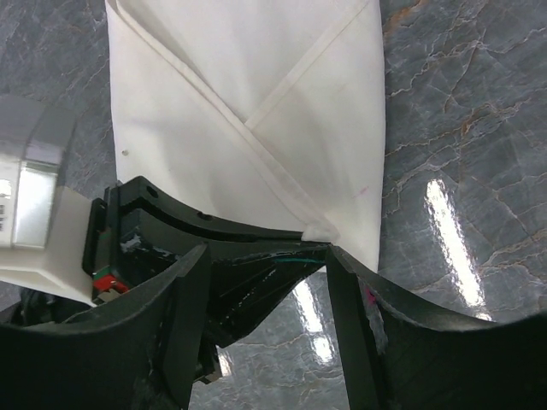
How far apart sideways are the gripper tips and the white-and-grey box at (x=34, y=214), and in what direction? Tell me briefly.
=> Best guess: 8 cm to the left.
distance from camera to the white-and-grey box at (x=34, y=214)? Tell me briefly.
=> 11 cm or so.
